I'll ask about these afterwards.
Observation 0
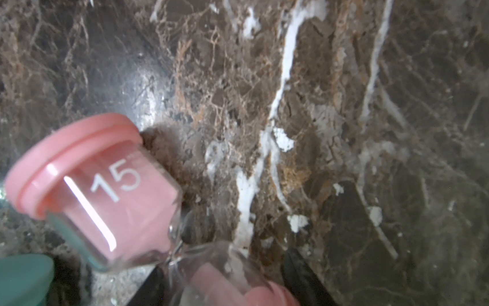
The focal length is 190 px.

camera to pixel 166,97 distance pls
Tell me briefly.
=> Pixel 166,97 appears at a camera distance of 91 millimetres.
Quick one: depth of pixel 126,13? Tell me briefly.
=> Looking through the camera, pixel 126,13 is about 87 millimetres away.
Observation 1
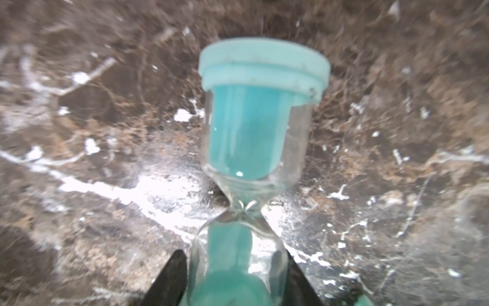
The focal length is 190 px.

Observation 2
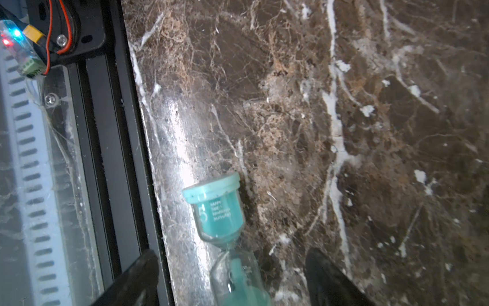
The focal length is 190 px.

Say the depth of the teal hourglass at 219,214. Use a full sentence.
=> The range from the camera to the teal hourglass at 219,214 is 127 millimetres.
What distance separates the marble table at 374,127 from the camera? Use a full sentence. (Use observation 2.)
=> The camera's distance to the marble table at 374,127 comes out to 165 millimetres.
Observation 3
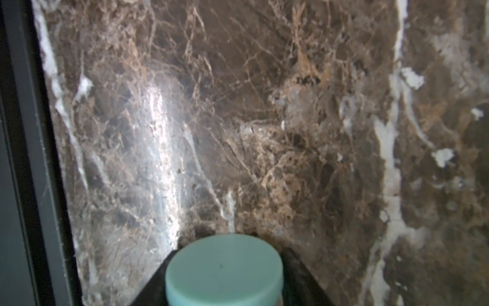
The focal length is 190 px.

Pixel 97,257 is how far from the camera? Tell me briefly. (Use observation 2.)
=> Along the camera's viewing axis, pixel 97,257 is 164 millimetres out.
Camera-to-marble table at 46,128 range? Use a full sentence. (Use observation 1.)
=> By my estimate, the marble table at 46,128 is 114 millimetres from the camera.
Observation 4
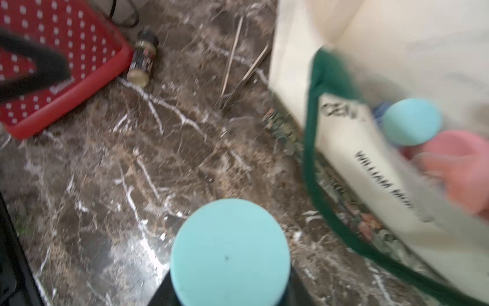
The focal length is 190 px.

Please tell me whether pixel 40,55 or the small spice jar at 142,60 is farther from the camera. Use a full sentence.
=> Of pixel 40,55 and the small spice jar at 142,60, the camera is farther from the small spice jar at 142,60.
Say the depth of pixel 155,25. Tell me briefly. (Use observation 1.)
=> Pixel 155,25 is at a depth of 104 millimetres.
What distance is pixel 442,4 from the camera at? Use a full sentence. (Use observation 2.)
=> By my estimate, pixel 442,4 is 165 millimetres from the camera.
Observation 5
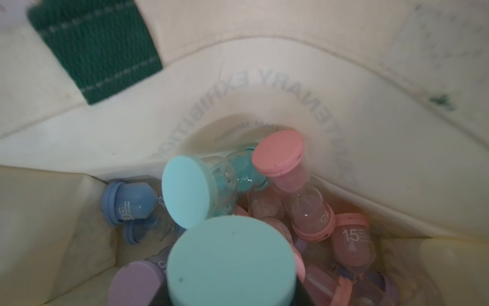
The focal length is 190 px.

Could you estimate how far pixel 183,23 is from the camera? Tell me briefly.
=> The camera sees pixel 183,23 at a depth of 76 millimetres.
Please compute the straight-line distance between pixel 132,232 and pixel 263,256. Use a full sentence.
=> The direct distance between pixel 132,232 and pixel 263,256 works out to 192 millimetres.
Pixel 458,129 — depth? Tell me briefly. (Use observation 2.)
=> The camera sees pixel 458,129 at a depth of 164 millimetres.
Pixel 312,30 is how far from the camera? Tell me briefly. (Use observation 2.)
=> The z-distance from the camera to pixel 312,30 is 166 millimetres.
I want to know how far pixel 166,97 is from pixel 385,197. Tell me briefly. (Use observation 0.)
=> The estimated distance from pixel 385,197 to pixel 166,97 is 119 millimetres.
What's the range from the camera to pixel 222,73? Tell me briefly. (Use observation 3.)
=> Measured from the camera, pixel 222,73 is 94 millimetres away.
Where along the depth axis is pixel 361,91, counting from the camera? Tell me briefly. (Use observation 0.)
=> Along the camera's viewing axis, pixel 361,91 is 98 millimetres out.
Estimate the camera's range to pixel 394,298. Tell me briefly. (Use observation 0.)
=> The depth of pixel 394,298 is 106 millimetres.
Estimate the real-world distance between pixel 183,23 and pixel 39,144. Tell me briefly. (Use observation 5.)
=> Straight-line distance, pixel 183,23 to pixel 39,144: 100 millimetres.
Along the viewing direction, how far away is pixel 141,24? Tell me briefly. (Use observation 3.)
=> Pixel 141,24 is at a depth of 90 millimetres.
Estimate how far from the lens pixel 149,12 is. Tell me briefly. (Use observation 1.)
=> The photo places pixel 149,12 at a depth of 102 millimetres.
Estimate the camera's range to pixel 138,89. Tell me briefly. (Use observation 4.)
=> Pixel 138,89 sits 383 millimetres from the camera.
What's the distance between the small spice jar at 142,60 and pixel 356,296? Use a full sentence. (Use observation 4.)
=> Pixel 356,296 lies at a distance from the small spice jar at 142,60 of about 497 millimetres.
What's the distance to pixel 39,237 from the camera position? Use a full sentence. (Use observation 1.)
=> Seen from the camera, pixel 39,237 lies at a depth of 131 millimetres.
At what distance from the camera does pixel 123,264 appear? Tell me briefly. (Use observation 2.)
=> Pixel 123,264 appears at a camera distance of 165 millimetres.
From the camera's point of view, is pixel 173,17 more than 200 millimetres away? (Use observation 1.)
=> no
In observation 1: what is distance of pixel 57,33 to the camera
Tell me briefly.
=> The camera is separated from pixel 57,33 by 102 millimetres.
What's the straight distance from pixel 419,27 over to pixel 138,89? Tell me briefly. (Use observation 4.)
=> Straight-line distance, pixel 419,27 to pixel 138,89: 432 millimetres.
